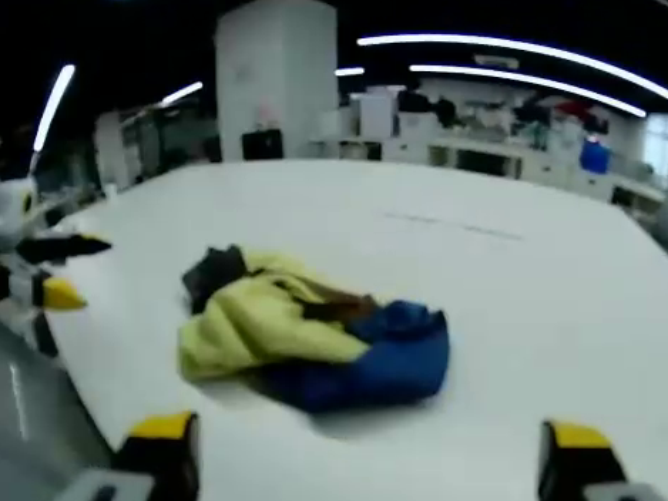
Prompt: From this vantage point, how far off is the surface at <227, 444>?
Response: 17.5 centimeters

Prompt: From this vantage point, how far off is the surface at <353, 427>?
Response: 18.8 centimeters

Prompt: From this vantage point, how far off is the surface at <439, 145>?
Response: 252.4 centimeters

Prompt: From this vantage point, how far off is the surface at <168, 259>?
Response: 47.9 centimeters

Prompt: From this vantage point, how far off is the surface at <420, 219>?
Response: 56.7 centimeters

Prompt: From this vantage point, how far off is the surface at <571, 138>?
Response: 173.5 centimeters

